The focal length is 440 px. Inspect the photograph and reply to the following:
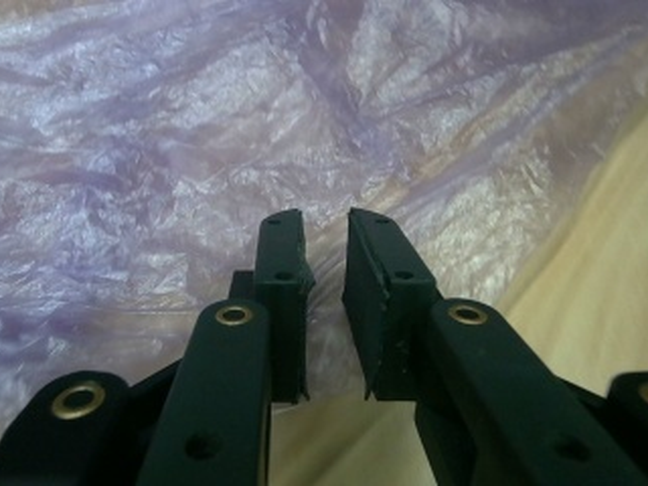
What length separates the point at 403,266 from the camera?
85mm

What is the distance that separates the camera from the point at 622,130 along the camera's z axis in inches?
5.39

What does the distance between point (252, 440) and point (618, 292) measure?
0.10m

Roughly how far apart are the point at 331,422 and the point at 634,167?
113mm

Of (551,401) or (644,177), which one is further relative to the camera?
(644,177)

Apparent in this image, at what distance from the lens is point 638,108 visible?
5.53 inches

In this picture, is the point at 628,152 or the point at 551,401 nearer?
the point at 551,401

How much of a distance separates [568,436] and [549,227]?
3.04 inches

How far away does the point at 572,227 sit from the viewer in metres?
0.12

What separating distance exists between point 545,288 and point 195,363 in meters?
0.09

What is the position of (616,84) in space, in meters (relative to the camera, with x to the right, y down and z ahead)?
(0.091, -0.049, 0.143)

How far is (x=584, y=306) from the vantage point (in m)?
0.11

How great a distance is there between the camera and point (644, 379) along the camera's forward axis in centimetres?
6.6

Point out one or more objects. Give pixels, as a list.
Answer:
- purple plastic bag [114,173]

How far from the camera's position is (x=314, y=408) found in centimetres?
8.9

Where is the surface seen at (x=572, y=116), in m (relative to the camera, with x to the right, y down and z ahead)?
(0.066, -0.034, 0.123)

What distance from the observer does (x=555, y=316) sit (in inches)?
4.38

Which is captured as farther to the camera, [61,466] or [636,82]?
[636,82]
